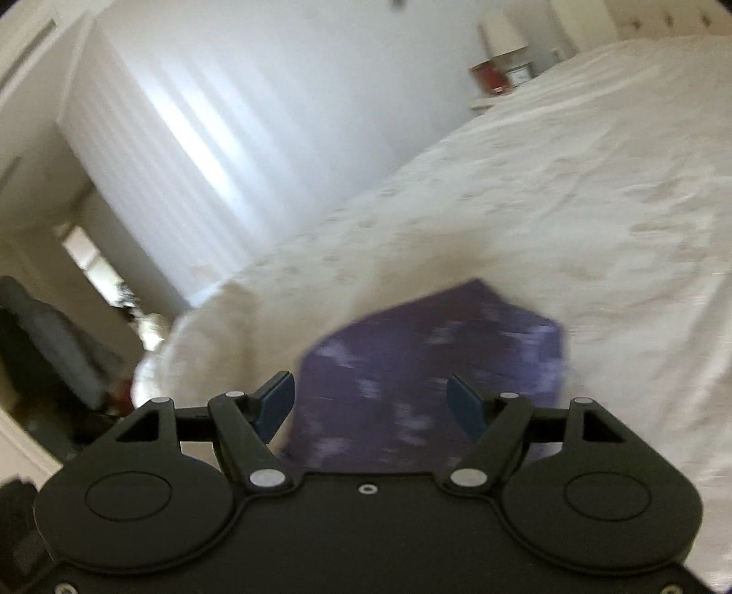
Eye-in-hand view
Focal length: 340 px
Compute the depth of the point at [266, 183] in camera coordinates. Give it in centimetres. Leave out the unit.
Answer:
144.1
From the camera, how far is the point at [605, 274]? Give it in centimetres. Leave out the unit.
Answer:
29.3
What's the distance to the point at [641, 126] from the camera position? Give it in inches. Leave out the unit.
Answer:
18.2
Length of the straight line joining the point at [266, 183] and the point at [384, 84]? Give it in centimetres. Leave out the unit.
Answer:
73.3
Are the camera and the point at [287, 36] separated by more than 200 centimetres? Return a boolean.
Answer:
False
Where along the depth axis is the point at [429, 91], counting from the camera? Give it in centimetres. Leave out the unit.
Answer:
147.8
